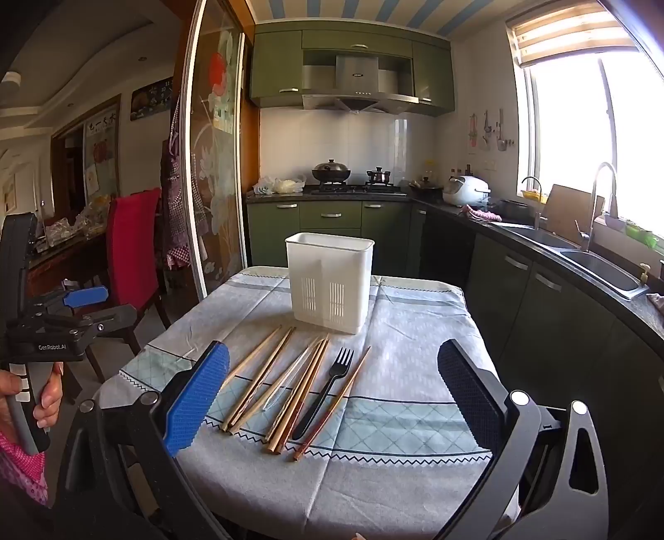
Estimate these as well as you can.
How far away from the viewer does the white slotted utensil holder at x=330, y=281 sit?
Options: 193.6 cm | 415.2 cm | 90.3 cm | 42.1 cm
42.1 cm
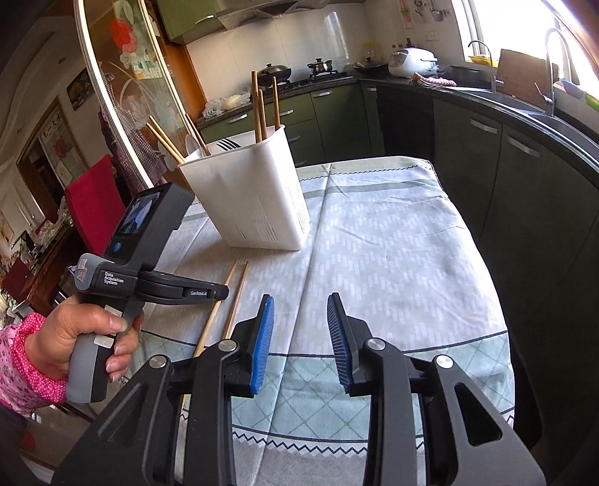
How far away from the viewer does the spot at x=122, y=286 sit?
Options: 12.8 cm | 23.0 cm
12.8 cm
